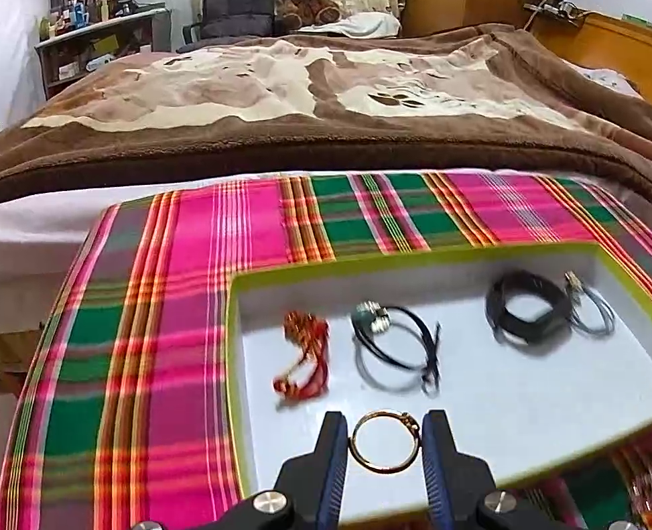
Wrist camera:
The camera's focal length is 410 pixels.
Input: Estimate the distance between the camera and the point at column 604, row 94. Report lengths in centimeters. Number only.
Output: 89.2
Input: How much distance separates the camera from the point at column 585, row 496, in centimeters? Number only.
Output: 15.3
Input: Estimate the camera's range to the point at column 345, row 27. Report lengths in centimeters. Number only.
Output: 206.7
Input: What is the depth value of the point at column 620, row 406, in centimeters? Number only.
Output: 19.2
